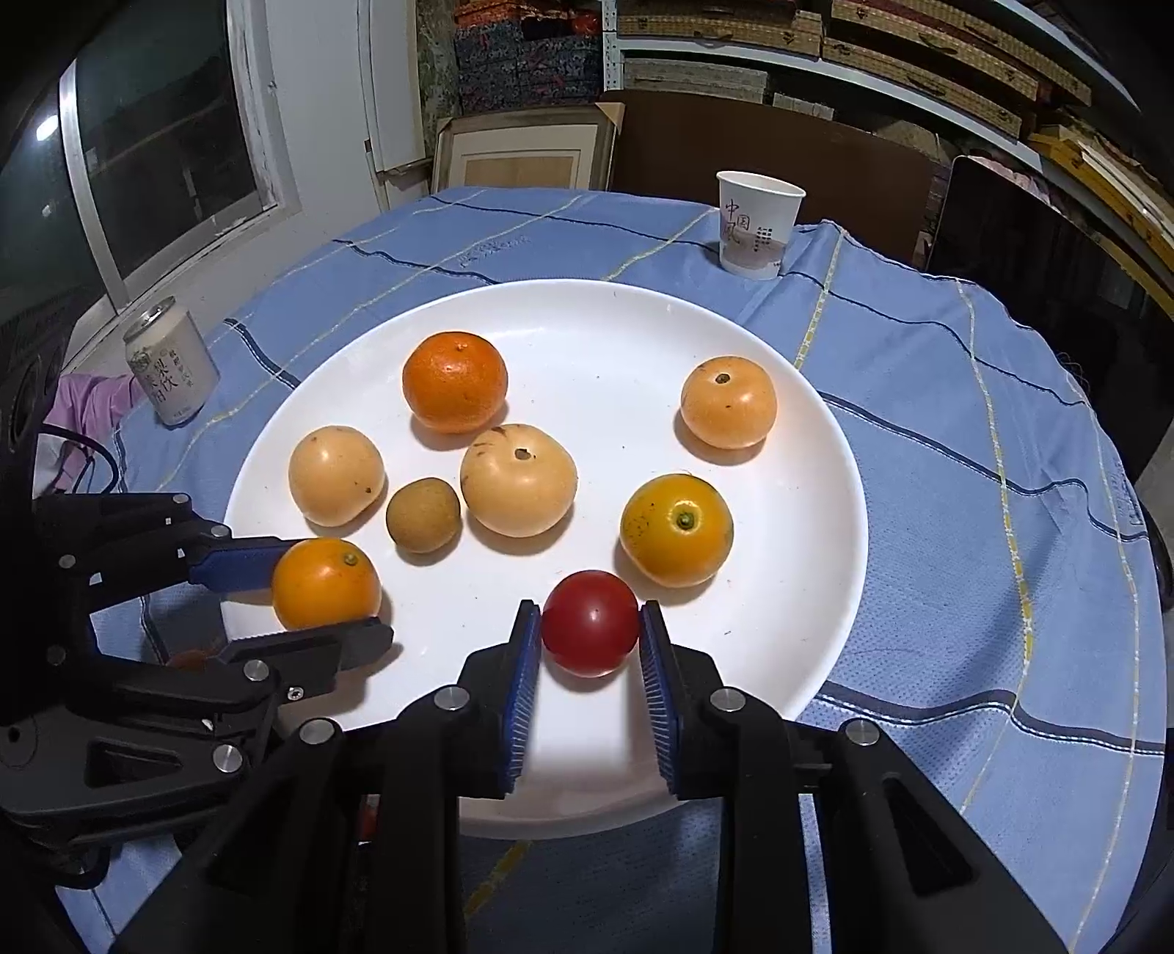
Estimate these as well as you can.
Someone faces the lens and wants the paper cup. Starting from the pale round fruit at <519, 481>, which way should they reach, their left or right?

Left.

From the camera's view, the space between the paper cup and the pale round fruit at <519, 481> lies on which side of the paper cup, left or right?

Left.

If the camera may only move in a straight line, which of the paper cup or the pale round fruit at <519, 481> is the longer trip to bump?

The paper cup.

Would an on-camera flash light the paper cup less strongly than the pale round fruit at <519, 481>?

Yes.

